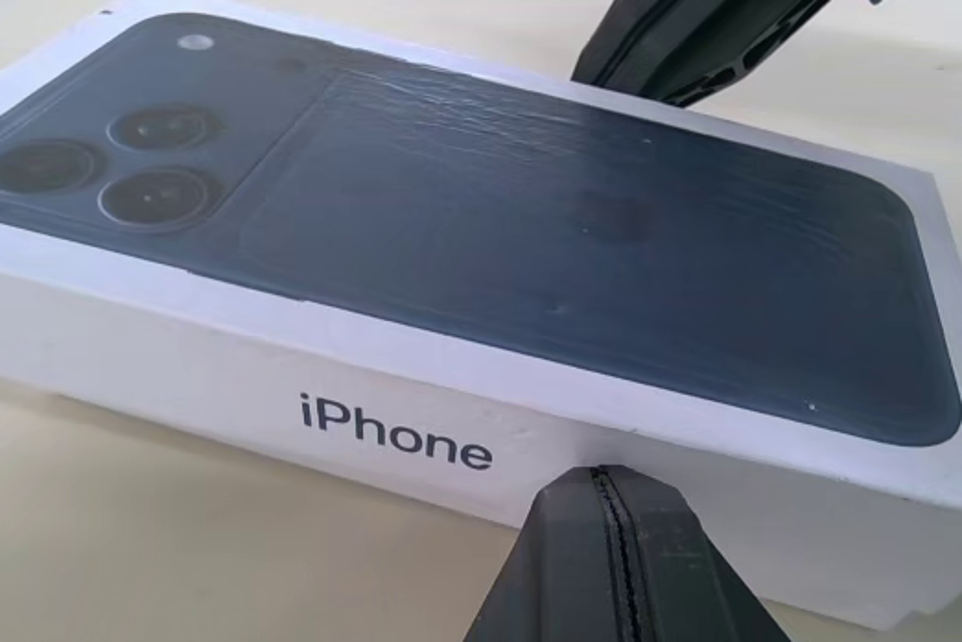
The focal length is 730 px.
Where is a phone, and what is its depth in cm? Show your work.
Pixel: (467, 207)
Edges: (24, 101), (939, 322)
Span in the image = √((939 - 24)² + (322 - 101)²) = 941 px
Real span ≈ 15.7 cm
Distance = focal length · real span / span in the image = 730 · 15.7 / 941 = 12.2 cm
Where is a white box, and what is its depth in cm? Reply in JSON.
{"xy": [848, 524], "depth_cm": 9.9}
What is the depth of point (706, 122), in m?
0.151
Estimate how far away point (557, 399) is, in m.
0.093
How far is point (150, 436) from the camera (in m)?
0.137
